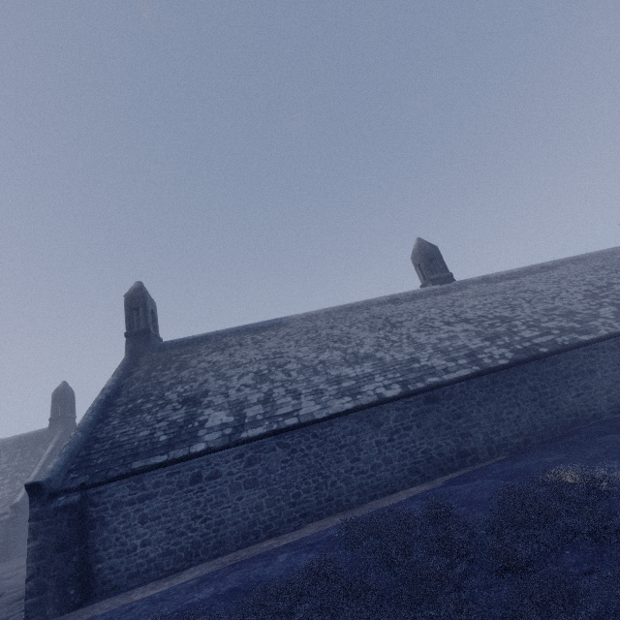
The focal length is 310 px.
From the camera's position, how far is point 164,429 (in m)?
10.8

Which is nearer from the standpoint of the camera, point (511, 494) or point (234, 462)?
point (511, 494)

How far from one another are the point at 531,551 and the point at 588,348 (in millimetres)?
12065

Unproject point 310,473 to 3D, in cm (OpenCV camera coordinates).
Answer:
(2, 525, 996)

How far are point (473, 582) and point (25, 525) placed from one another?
30388 mm

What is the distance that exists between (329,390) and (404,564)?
704 centimetres

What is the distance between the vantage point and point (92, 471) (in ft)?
31.0

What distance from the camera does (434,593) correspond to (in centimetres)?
412

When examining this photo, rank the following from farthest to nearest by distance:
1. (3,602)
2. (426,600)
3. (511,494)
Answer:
(3,602), (511,494), (426,600)

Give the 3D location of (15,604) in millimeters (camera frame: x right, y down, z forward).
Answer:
(-9425, 9425, 9938)

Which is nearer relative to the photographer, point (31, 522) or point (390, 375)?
point (31, 522)

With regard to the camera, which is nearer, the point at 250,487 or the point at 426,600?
the point at 426,600

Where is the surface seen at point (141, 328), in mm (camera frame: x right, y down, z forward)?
(-9039, 1016, 16672)

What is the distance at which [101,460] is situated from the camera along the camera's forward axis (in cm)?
980

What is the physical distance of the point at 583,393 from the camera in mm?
12078

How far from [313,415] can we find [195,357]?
24.7ft

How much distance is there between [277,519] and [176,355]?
951 centimetres

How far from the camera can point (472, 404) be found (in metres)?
11.4

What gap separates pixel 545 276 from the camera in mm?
20594

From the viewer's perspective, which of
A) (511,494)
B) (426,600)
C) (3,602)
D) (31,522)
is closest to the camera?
(426,600)

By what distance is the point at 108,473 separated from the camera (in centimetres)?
928

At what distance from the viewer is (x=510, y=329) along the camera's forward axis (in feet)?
47.1

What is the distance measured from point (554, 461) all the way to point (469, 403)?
10.0 feet
